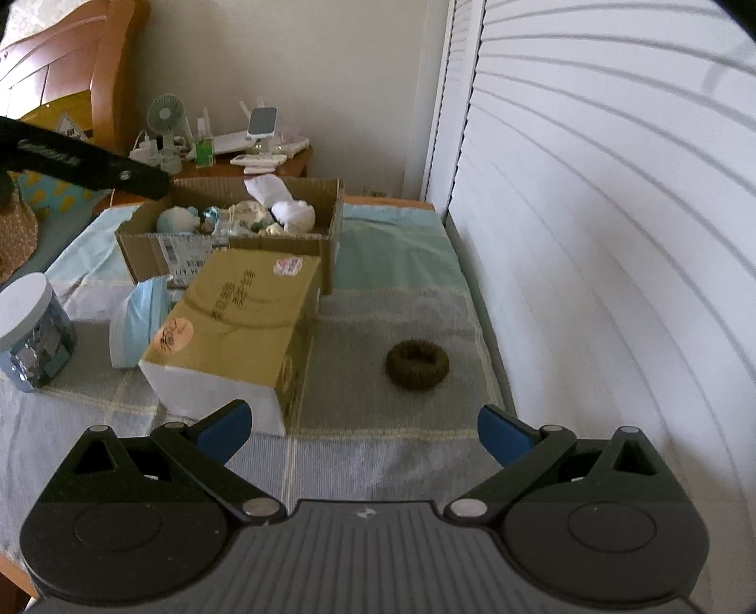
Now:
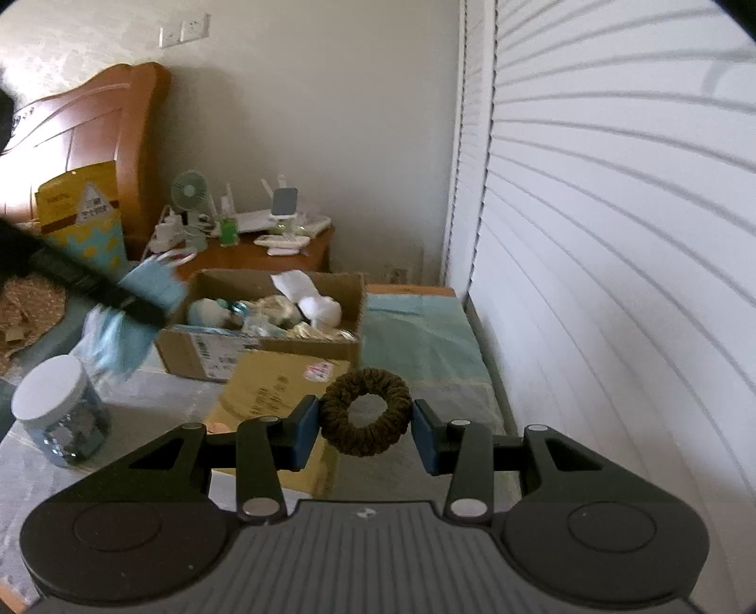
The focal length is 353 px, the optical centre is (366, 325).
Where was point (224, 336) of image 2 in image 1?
[192, 237]
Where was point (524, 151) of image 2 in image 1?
[512, 65]
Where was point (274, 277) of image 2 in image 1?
[247, 182]
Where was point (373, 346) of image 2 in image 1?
[347, 253]
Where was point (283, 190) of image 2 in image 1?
[261, 109]
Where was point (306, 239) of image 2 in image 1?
[283, 157]
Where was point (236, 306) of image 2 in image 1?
[207, 212]
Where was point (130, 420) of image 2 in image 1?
[96, 335]
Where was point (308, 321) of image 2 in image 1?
[280, 224]
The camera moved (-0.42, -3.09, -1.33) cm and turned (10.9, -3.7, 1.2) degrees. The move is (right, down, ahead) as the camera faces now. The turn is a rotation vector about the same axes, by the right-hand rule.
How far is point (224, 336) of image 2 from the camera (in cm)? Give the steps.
Match in image 1: (192, 237)
Lens distortion: too large to triangulate
Estimated depth ~ 31.4 cm
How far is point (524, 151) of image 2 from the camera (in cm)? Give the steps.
Match in image 1: (512, 65)
Lens distortion: too large to triangulate
Estimated depth ~ 30.8 cm
